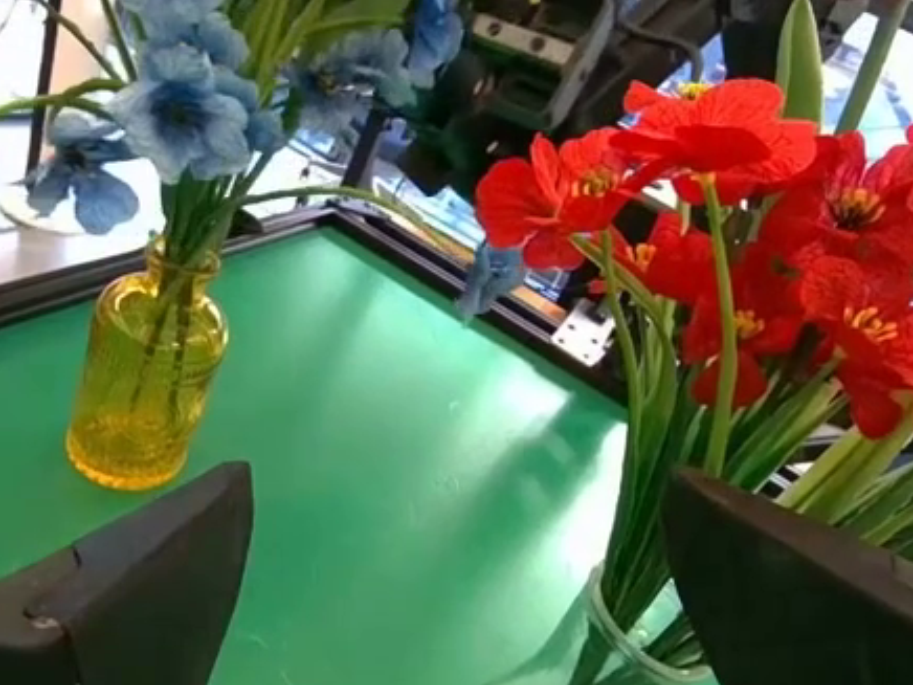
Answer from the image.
width of the yellow vase @ (160,323)? Give it in inches.
=> 2.3 inches
